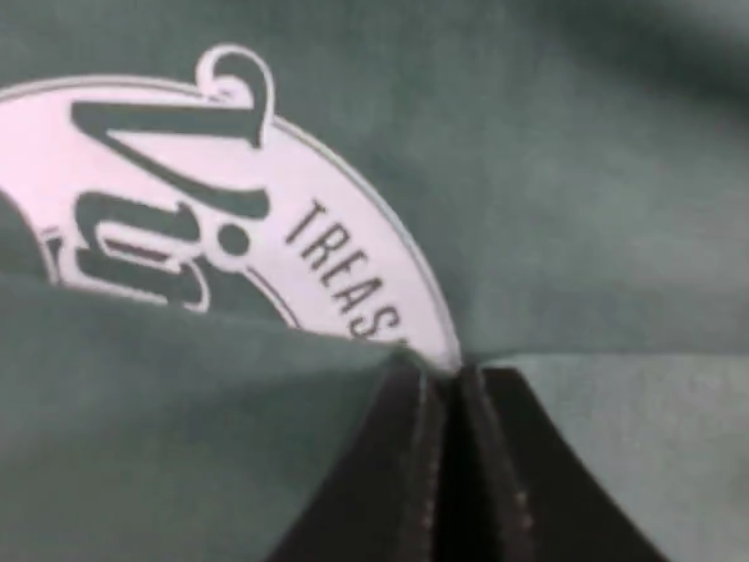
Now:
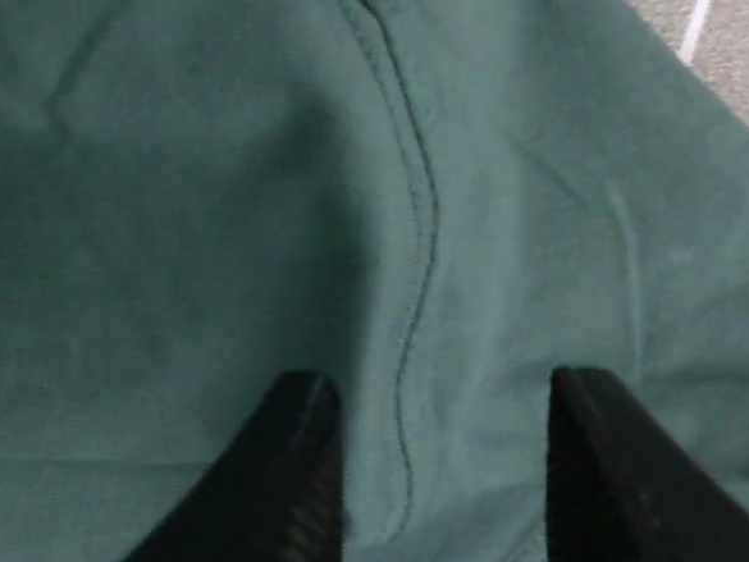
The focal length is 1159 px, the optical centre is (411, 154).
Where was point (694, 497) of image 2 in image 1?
on the gripper
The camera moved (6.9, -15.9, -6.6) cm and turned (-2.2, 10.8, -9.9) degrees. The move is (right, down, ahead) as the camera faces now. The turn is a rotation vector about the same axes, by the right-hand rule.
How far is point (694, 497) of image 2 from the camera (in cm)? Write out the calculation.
Match in image 1: it moves with the camera, so can't triangulate
Estimated depth ≈ 8.9 cm
